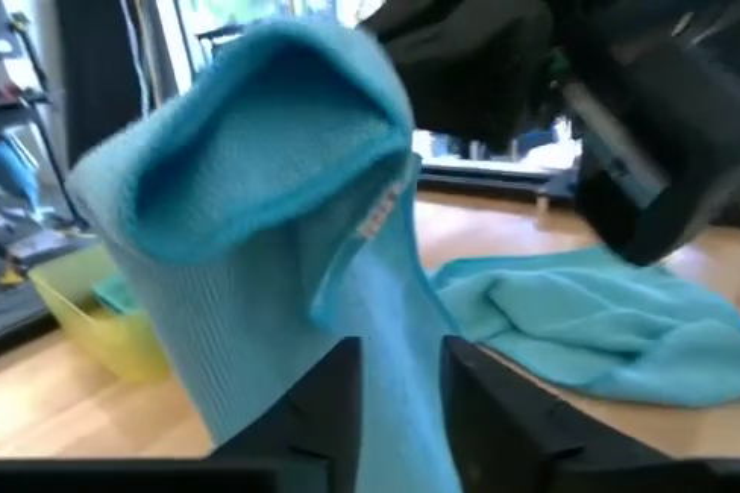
As seen in the photo, from the yellow bin at (112, 335) the gripper is off to the right.
The side of the image the blue towel at (238, 196) must move toward to reach the yellow bin at (112, 335) is the left.
In this shot, the vertical image direction of the yellow bin at (112, 335) with respect to the blue towel at (238, 196) is down.
Relative to the yellow bin at (112, 335), the blue towel at (238, 196) in camera depth is closer.
